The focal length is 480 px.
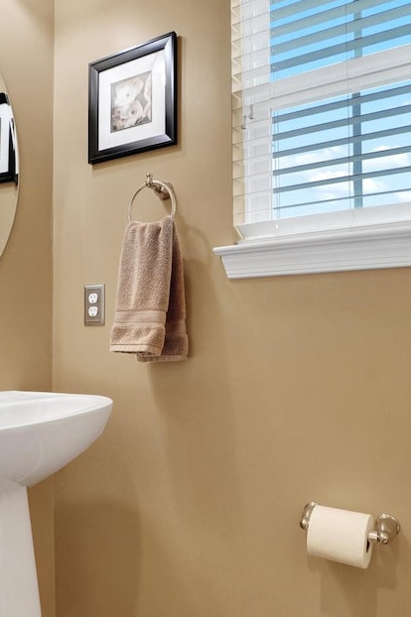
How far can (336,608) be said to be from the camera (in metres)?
1.13

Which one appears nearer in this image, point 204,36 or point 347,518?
point 347,518

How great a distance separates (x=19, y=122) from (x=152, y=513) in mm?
1277

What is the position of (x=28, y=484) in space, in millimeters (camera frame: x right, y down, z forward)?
(-391, 390, 1070)

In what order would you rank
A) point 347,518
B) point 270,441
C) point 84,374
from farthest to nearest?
point 84,374 → point 270,441 → point 347,518

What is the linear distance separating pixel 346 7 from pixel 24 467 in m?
1.27

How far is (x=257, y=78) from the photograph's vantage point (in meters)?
1.29

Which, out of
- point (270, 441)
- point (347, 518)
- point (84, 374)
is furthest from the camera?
point (84, 374)

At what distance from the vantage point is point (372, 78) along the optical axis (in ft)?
3.66

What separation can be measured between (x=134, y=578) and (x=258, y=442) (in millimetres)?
621

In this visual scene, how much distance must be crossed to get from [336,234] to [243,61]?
1.86 ft

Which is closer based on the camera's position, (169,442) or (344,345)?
(344,345)

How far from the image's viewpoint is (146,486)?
1435 millimetres

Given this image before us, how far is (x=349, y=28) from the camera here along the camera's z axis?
3.76 ft

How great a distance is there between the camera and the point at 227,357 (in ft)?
4.26

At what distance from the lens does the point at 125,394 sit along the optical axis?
4.85ft

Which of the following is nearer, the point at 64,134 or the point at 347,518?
the point at 347,518

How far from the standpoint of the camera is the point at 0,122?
146 centimetres

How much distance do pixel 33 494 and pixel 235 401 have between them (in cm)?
79

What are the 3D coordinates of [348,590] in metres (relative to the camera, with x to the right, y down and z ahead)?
(0.34, 0.66, 1.11)

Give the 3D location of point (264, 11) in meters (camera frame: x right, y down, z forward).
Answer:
(0.16, -0.78, 1.27)

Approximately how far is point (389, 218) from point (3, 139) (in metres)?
1.13

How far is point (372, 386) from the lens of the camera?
1.10m
